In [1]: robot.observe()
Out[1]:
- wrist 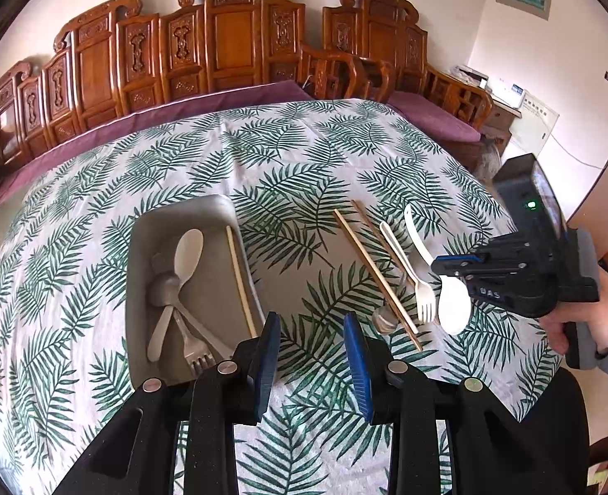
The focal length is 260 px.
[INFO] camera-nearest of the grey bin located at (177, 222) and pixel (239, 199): the grey bin located at (177, 222)
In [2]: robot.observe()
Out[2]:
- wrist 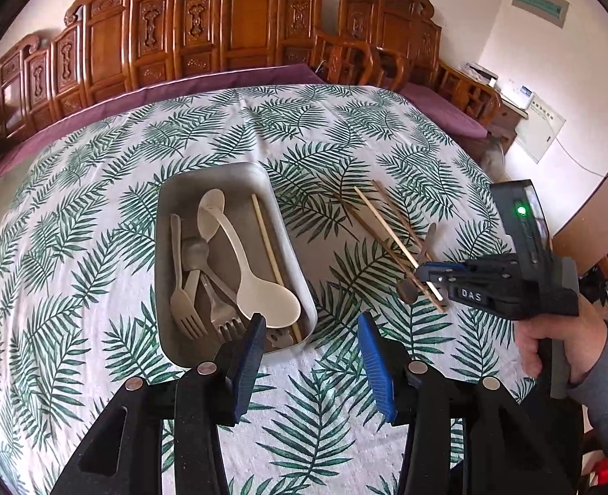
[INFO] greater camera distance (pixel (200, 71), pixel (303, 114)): pixel (200, 71)
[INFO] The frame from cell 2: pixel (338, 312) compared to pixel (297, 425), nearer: pixel (297, 425)
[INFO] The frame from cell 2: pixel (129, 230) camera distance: 26.6 centimeters
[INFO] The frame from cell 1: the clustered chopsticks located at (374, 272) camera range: 28.2 centimeters
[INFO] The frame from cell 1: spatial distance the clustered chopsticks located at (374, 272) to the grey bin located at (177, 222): 23.9 centimeters
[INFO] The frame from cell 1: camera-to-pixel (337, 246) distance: 30.8 centimeters
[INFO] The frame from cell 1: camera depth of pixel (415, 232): 33.1 centimeters
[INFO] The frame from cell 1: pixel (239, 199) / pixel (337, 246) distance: 15.3 centimeters
